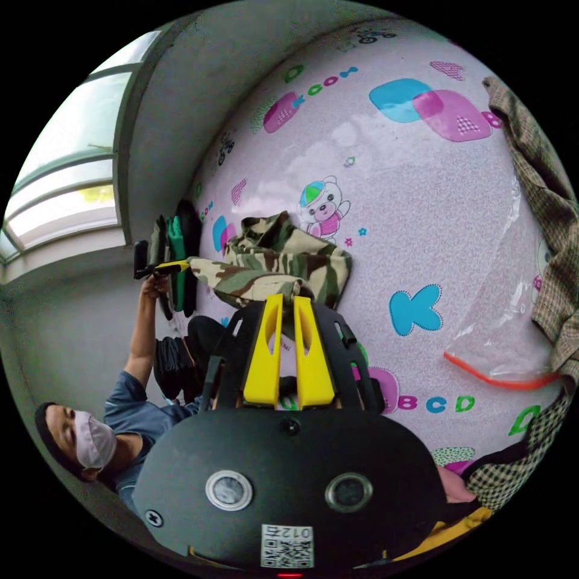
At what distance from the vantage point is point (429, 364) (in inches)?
8.09

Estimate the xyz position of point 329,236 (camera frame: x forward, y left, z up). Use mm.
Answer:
(295, -70, 104)

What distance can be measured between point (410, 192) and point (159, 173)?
43.51 inches

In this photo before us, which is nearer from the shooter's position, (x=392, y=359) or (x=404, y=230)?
(x=404, y=230)

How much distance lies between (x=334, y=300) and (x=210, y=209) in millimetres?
635

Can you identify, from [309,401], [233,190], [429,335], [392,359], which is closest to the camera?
[309,401]

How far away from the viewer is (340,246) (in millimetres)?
285

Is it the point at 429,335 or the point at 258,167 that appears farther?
the point at 258,167

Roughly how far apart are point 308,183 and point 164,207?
113.5 cm

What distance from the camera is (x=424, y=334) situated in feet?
0.686

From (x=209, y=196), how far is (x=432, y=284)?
80.1 centimetres

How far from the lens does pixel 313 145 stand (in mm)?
266

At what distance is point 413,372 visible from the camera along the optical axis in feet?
0.742

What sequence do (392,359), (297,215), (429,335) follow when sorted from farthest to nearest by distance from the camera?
(297,215) → (392,359) → (429,335)

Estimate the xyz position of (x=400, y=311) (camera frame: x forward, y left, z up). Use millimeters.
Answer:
(232, -174, -29)

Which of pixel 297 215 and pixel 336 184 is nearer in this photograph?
pixel 336 184

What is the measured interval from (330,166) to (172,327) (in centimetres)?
235.8

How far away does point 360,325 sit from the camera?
285 millimetres

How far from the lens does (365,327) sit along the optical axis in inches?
10.97

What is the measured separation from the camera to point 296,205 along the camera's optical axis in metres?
0.330

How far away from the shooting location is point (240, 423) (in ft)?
0.141

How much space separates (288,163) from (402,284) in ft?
1.126

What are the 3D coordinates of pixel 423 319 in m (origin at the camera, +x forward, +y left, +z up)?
(0.208, -0.203, -0.040)
